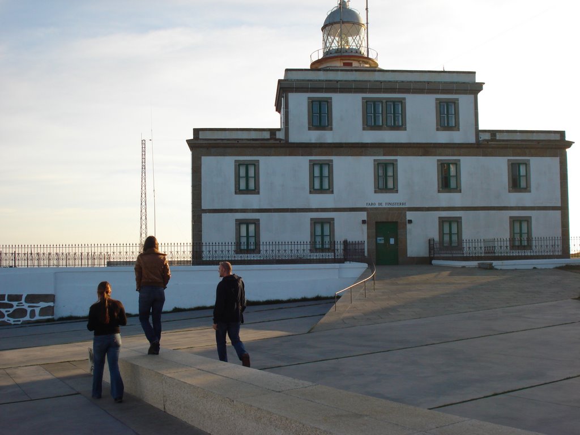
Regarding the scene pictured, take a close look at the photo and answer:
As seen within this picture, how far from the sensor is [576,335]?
11.5 m

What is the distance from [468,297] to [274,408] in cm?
1437

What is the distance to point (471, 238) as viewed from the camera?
32.3 m

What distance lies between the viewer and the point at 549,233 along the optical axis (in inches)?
1305

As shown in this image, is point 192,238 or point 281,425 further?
point 192,238

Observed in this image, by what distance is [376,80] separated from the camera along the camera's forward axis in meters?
32.5

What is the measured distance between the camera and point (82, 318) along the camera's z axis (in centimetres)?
2280

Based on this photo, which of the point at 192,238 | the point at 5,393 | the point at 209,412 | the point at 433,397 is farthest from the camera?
the point at 192,238

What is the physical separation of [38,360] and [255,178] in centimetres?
2065

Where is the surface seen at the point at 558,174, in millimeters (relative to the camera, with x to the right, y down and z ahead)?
(14785, -2352, 33656)

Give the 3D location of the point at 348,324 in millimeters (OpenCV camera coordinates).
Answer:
(1380, 2539, 14547)

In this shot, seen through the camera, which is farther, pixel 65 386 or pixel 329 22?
pixel 329 22

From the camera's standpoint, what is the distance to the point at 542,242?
108 ft

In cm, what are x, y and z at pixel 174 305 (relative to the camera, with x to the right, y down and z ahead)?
(-444, 337, 2356)

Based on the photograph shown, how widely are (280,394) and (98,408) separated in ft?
9.49

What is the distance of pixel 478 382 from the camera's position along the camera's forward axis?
25.8 feet

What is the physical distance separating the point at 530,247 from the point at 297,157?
43.8 feet

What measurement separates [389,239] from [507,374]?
23.8 meters

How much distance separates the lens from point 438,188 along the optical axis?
32500 millimetres

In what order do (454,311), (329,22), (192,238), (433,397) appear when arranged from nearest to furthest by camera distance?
(433,397) < (454,311) < (192,238) < (329,22)

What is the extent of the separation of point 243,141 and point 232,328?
2282cm

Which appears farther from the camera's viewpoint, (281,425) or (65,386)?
(65,386)

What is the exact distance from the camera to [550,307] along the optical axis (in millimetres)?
16297
